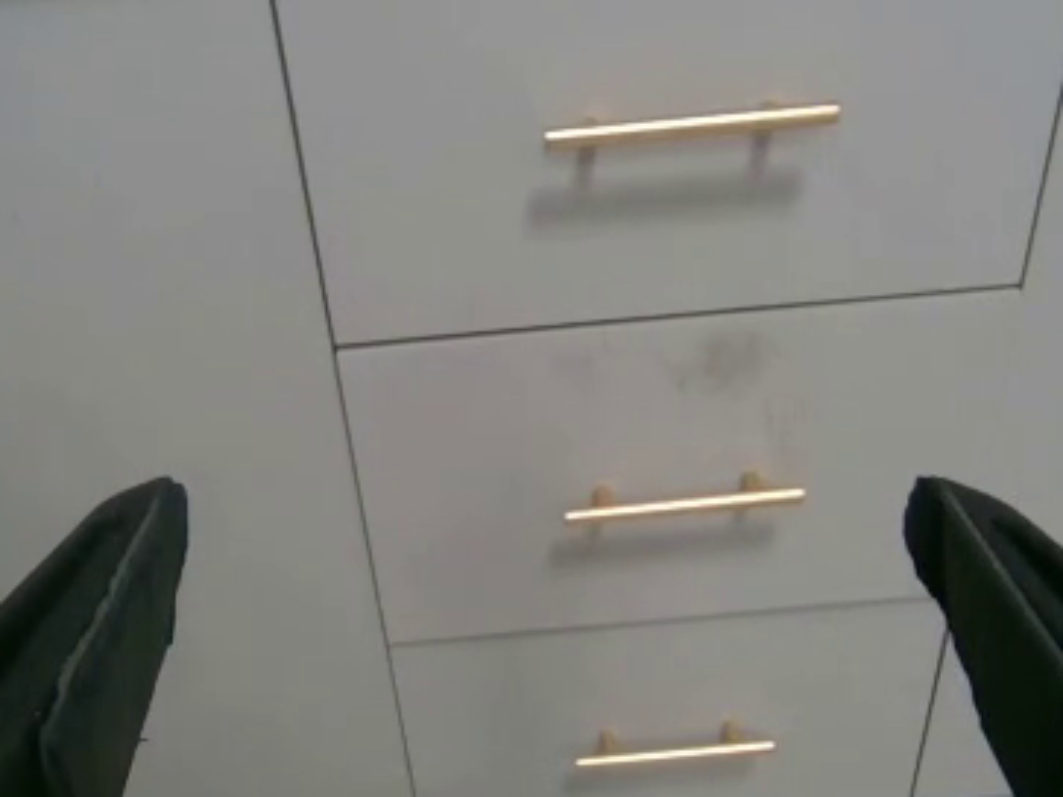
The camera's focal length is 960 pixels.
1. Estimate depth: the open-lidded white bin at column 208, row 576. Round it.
open-lidded white bin not found
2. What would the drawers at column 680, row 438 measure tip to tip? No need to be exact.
416 mm
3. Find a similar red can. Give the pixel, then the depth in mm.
not in view
